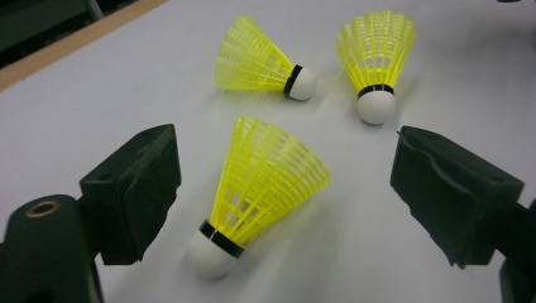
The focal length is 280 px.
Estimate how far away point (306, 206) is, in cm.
17.3
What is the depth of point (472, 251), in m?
0.070
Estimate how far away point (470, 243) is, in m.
0.069
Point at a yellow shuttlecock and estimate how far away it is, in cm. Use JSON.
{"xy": [377, 38], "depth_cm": 20.8}
